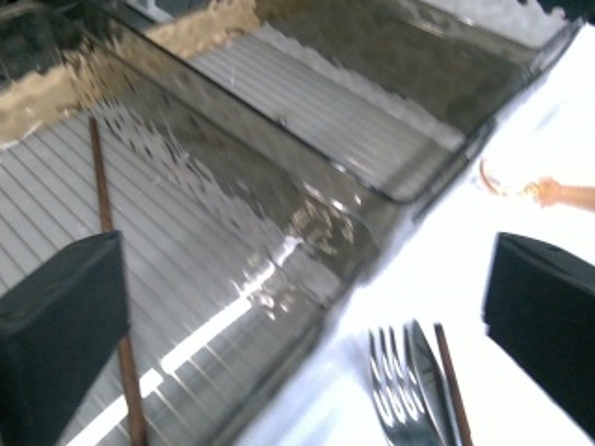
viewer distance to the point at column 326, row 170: 0.186 metres
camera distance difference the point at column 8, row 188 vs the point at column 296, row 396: 0.046 metres
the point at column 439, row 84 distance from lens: 0.311 metres
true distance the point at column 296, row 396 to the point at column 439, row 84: 0.246 metres
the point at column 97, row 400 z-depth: 0.180 metres
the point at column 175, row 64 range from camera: 0.215 metres
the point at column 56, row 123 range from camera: 0.279 metres
